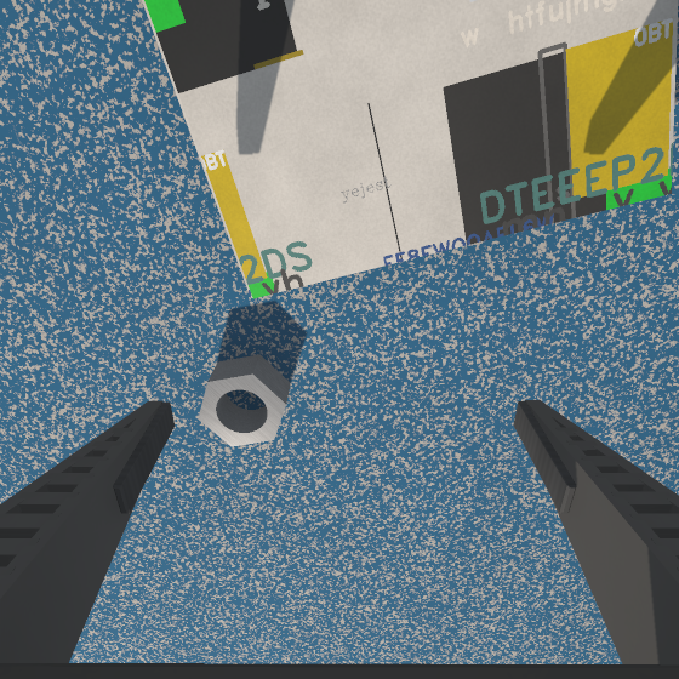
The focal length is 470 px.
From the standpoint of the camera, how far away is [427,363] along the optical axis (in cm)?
19.8

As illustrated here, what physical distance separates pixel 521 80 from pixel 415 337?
9.6 centimetres

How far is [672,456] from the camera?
217mm

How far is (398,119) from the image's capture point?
0.453ft

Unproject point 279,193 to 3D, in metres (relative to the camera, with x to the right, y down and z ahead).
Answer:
(-0.019, -0.046, 0.147)

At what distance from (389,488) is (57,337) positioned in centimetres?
16.2

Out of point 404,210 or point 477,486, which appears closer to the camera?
point 404,210

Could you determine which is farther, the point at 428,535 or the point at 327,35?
the point at 428,535

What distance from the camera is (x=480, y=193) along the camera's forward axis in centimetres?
14.7

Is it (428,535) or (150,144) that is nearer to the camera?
(150,144)

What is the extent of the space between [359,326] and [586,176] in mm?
94

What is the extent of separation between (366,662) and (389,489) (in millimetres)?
139

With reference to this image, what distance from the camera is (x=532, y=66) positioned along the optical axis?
0.433 ft

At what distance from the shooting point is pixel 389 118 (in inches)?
5.43

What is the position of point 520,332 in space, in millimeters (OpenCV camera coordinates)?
(74, -3, 191)

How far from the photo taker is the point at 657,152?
14.1 cm

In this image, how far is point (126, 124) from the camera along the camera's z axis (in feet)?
0.523
